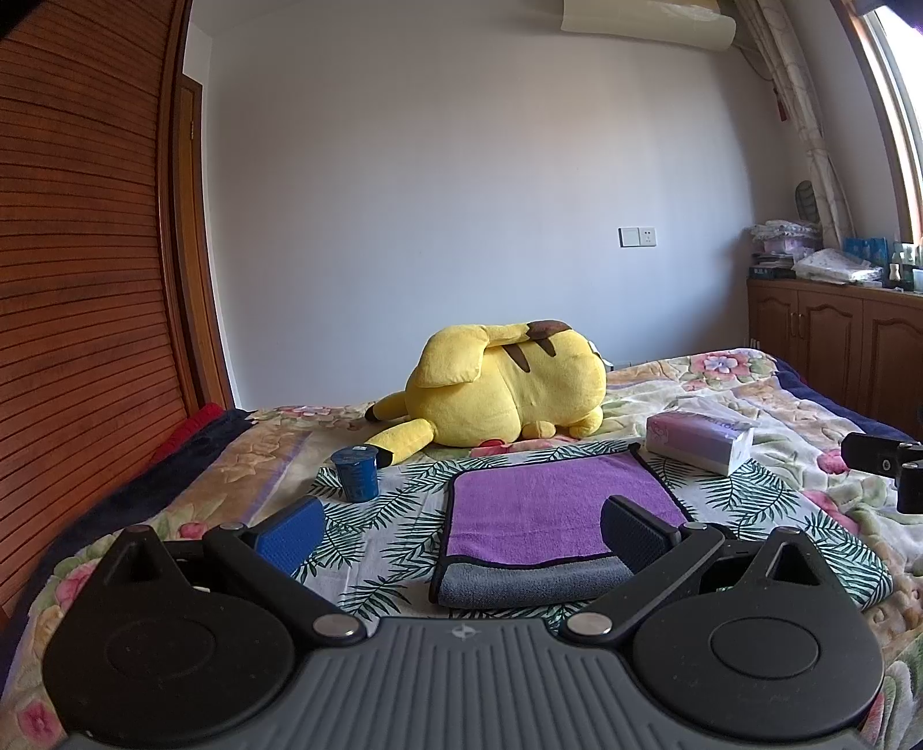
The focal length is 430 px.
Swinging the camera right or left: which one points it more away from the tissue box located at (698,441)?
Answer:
Left
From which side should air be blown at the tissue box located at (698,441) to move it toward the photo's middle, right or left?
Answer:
Right
